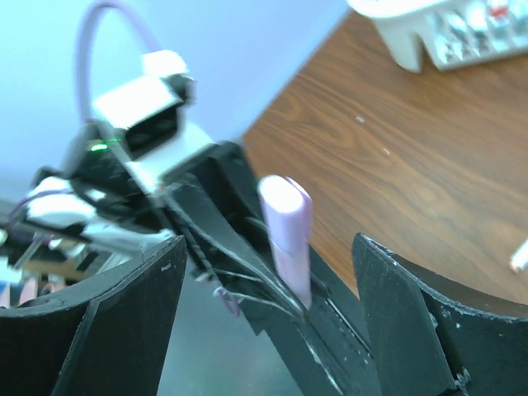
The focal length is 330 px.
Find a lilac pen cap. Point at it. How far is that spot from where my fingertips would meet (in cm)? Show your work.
Where the fingertips would meet: pixel (267, 242), depth ≈ 14.9 cm
Lilac pen cap: pixel (285, 202), depth ≈ 14.7 cm
Ahead = object depth − fingertip depth = 14.7 − 14.9 = -0.2 cm
Right of the fingertips ≈ 0.8 cm
Down from the fingertips ≈ -1.8 cm
Distance = √(ahead² + right² + down²) = √((-0.2)² + 0.8² + (-1.8)²) = 2.0 cm
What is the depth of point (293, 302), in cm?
20.3
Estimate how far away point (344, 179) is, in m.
0.54
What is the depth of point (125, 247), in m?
0.76
